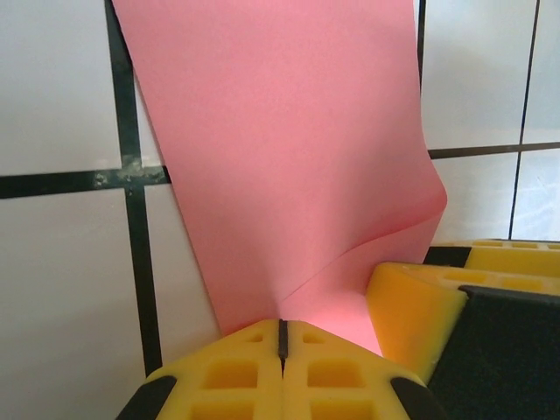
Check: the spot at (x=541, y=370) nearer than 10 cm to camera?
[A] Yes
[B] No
A

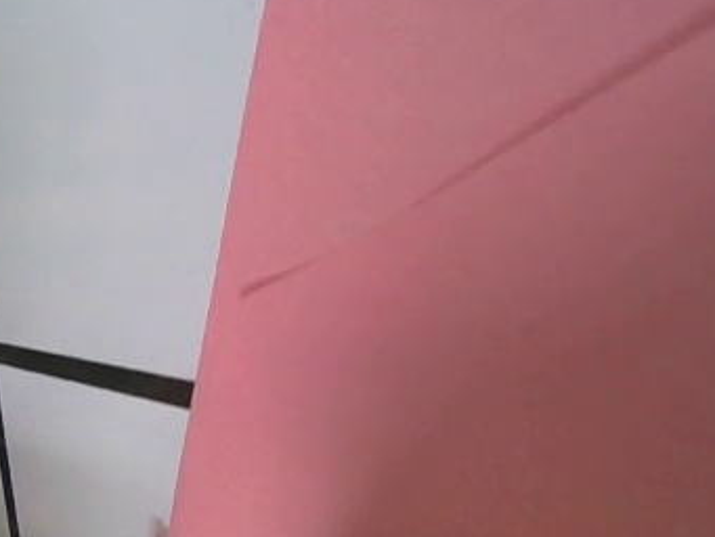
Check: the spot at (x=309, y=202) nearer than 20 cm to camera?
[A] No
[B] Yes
B

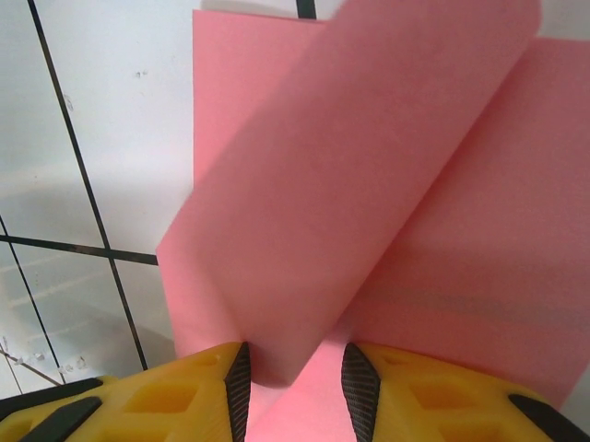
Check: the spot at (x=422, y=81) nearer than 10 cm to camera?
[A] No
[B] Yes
B

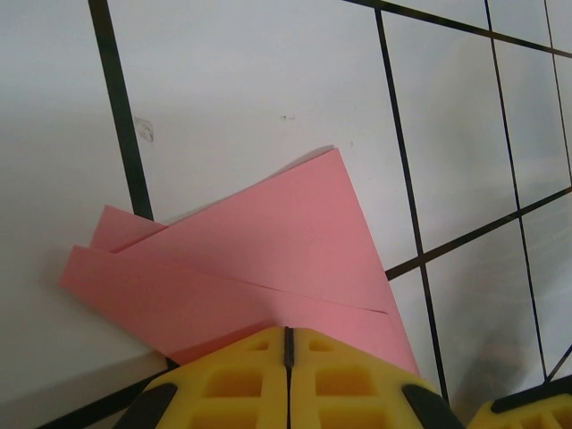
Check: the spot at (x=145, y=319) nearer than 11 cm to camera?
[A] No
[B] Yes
B

